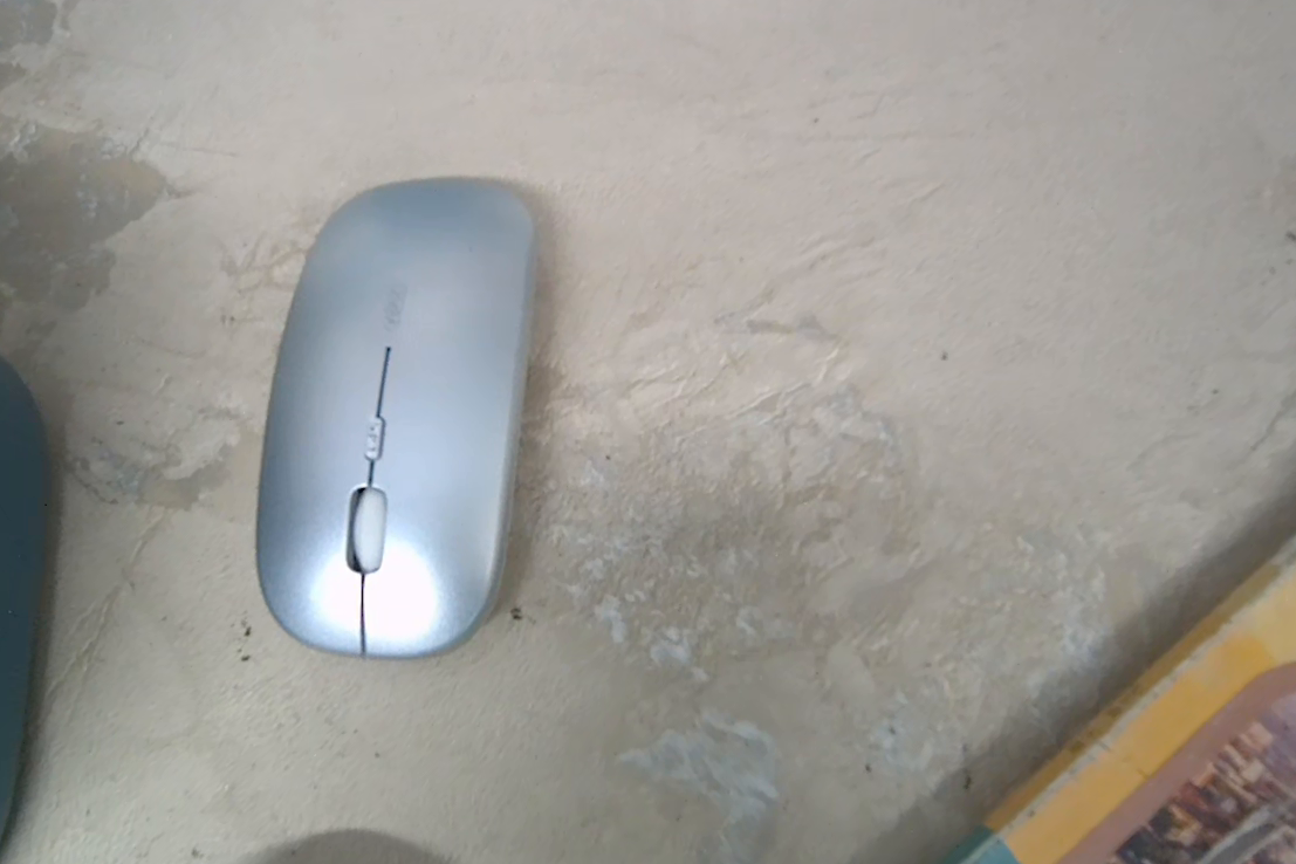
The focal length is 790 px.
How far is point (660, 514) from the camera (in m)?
0.181
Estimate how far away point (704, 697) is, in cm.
16.9
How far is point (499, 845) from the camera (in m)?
0.166
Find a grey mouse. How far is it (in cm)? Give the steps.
Position in the image: (388, 461)
Edges: (367, 655), (419, 182)
Size in the image = √((419 - 367)² + (655 - 182)²) = 476 px
Real size ≈ 10.6 cm
Distance = focal length × real size / size in the image = 790 × 10.6 / 476 = 17.6 cm
